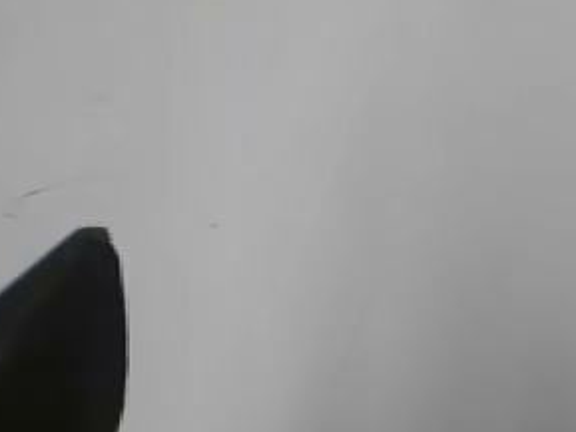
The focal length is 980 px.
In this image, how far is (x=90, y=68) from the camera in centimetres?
41.2

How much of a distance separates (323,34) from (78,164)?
115 mm

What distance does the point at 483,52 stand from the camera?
1.347ft

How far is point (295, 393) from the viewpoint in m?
0.34

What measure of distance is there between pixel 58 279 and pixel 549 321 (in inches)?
10.81

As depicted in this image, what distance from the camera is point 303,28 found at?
42.0 cm

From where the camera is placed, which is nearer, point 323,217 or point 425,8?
point 323,217

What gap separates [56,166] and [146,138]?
35mm

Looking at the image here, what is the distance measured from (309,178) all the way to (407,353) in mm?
79

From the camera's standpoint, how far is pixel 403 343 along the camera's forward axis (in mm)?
351

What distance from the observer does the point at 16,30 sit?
1.383 feet

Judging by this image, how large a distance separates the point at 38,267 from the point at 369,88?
11.98 inches

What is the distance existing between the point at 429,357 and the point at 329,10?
16.1 centimetres

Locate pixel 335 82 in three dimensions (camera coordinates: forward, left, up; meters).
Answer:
(0.405, -0.020, 0.055)

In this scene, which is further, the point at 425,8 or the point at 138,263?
the point at 425,8

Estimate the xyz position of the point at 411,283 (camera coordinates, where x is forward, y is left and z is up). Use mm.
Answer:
(361, -45, -25)

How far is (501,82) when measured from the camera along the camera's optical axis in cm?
40.3

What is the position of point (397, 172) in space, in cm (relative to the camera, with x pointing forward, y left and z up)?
(38.3, -4.3, 1.7)

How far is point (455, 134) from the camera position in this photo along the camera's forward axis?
391 mm

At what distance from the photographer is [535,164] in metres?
0.38

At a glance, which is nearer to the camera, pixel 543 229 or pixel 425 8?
pixel 543 229
